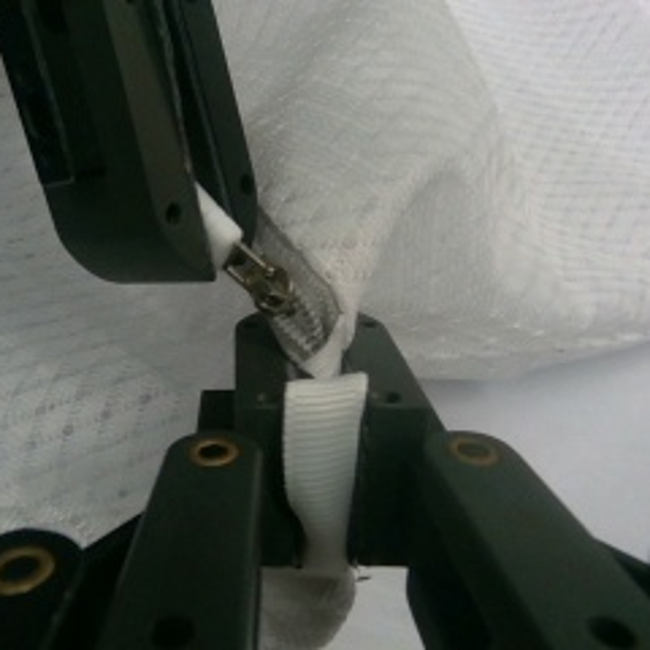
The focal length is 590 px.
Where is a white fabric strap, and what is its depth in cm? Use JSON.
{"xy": [323, 448], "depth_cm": 7.6}
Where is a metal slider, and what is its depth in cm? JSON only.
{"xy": [264, 288], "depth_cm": 8.1}
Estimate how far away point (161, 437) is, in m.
0.136
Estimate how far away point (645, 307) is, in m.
0.160
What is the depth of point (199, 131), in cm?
9.6
